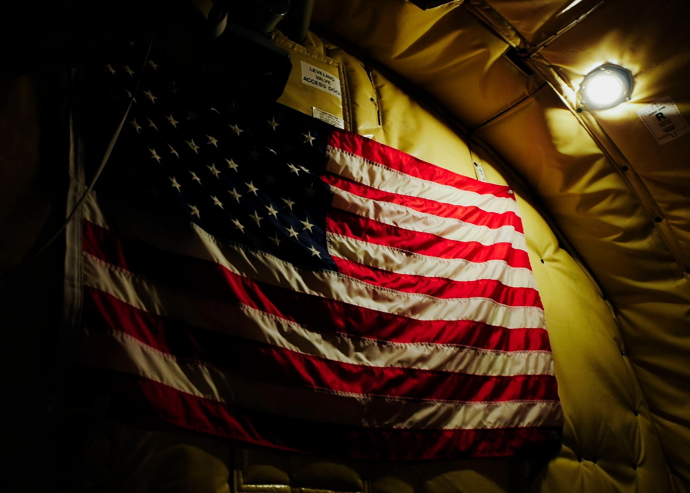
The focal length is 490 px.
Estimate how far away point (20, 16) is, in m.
1.081
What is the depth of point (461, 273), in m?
1.904
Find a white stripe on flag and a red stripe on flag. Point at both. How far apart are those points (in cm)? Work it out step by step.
White stripe on flag: at (312, 400), depth ~ 138.8 cm
Red stripe on flag: at (303, 430), depth ~ 136.3 cm
Gap in the image plane ~ 7.8 cm
Depth gap = 138.8 - 136.3 = 2.5 cm
Distance = sqrt(gap in the image plane**2 + depth gap**2) = sqrt(7.8**2 + 2.5**2) = 8.2 cm
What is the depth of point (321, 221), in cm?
169.6
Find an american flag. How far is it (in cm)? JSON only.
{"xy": [306, 283], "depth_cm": 152.9}
